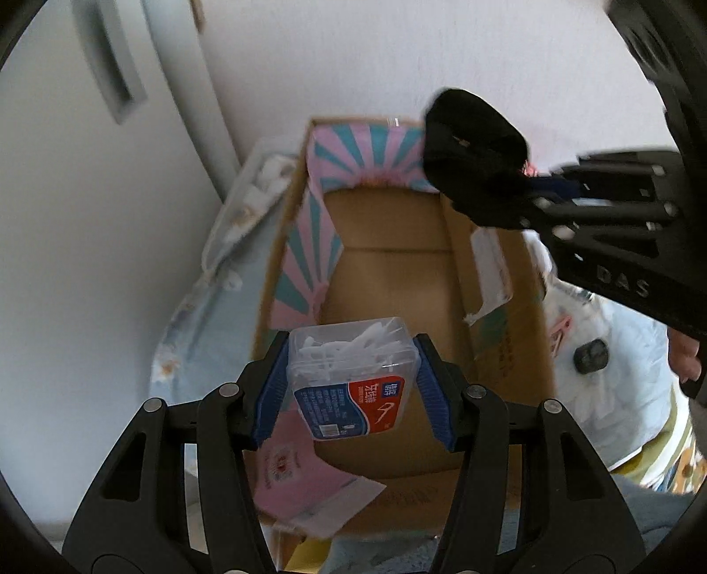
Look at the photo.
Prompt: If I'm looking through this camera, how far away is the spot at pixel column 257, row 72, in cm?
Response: approximately 22.1 cm

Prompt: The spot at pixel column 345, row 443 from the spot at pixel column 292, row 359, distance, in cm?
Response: approximately 13.7 cm

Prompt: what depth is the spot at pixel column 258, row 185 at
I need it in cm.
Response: approximately 32.1 cm

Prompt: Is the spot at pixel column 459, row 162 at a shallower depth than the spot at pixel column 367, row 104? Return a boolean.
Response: true

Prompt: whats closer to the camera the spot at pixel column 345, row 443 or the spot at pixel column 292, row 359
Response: the spot at pixel column 292, row 359

